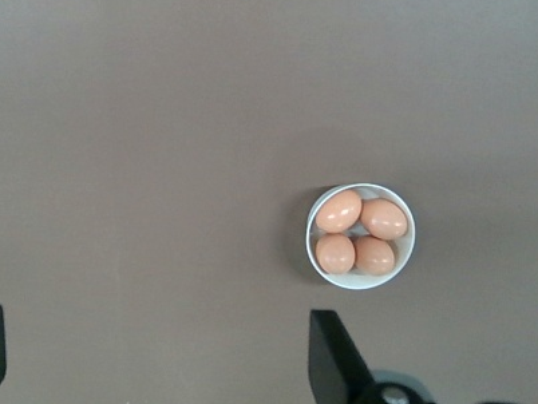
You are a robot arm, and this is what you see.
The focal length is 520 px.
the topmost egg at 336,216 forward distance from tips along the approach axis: 0.39 meters.
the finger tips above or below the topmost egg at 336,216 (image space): Below.
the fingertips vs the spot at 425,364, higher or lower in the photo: Higher.
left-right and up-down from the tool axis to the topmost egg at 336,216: 0.17 meters to the right and 0.08 meters down.
